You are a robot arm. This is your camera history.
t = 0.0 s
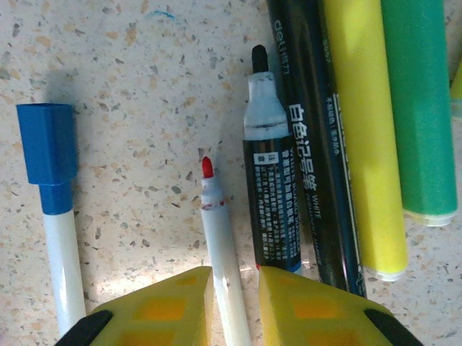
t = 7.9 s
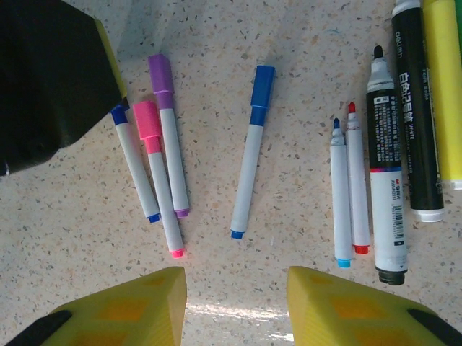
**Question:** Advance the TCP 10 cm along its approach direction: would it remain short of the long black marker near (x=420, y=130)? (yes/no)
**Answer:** No.

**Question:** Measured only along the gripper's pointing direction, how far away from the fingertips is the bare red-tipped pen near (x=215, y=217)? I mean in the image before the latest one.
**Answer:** 1.4 cm.

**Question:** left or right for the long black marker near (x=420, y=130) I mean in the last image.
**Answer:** Right.

